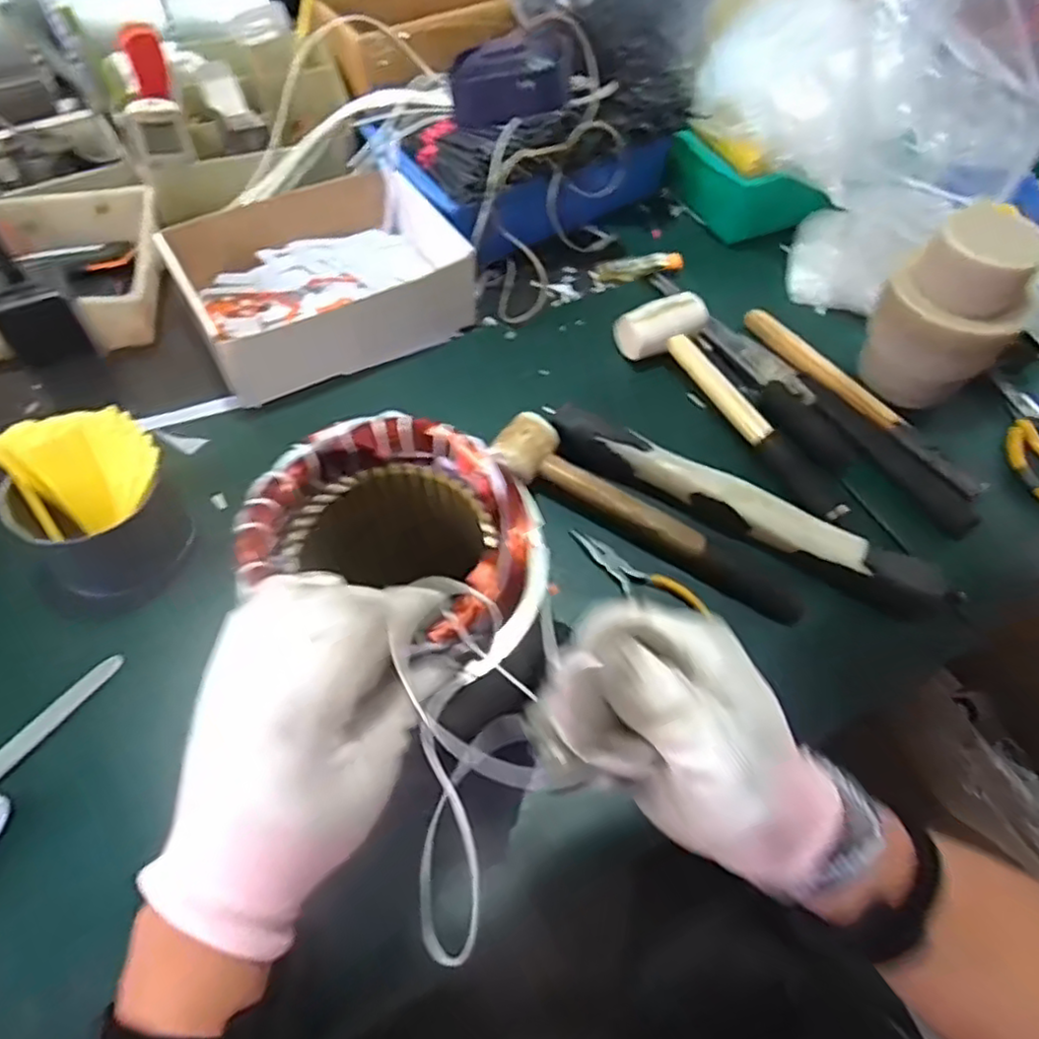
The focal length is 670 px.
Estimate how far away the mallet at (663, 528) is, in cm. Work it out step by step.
Edges: (503, 428), (795, 623)
True size ≈ 27.5 cm
Apparent size = √((795 − 503)² + (623 − 428)²) = 351 px
Distance = focal length × true size ÷ apparent size = 670 × 27.5 ÷ 351 = 52.5 cm
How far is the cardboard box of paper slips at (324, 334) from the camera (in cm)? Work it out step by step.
Edges: (195, 325), (460, 235)
True size ≈ 26.9 cm
Apparent size = √((460 − 195)² + (325 − 235)²) = 280 px
Distance = focal length × true size ÷ apparent size = 670 × 26.9 ÷ 280 = 64.4 cm
